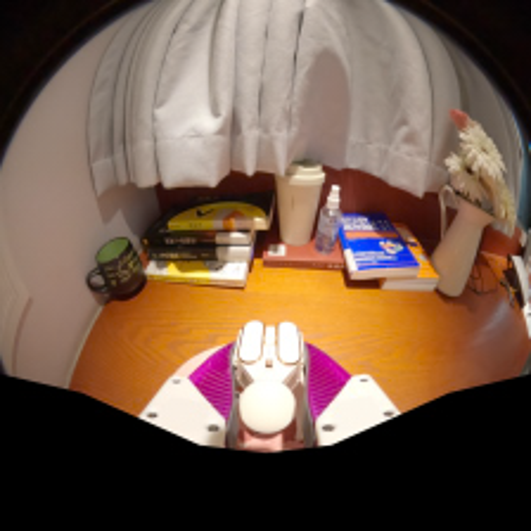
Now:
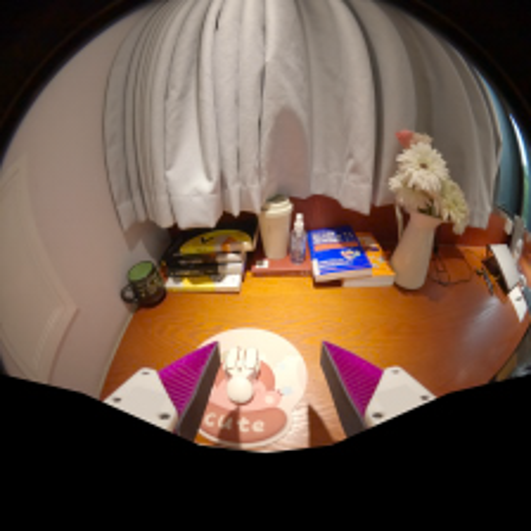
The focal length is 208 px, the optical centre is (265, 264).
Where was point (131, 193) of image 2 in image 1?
[113, 148]
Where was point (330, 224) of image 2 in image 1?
[362, 208]
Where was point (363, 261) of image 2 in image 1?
[408, 258]
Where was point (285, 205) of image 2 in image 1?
[317, 171]
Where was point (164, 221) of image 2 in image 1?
[145, 177]
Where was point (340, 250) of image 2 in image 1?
[378, 240]
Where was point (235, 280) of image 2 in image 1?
[240, 270]
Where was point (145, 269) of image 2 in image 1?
[120, 247]
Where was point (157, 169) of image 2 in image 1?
[144, 106]
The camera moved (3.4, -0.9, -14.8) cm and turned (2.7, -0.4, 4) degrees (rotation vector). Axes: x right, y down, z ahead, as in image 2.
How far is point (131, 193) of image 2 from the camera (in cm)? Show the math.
Same point in image 1: (113, 148)
Lens distortion: too large to triangulate
Estimated depth ~ 42.6 cm
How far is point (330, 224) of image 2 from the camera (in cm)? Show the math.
Same point in image 1: (362, 208)
Lens distortion: too large to triangulate
Estimated depth ~ 62.3 cm
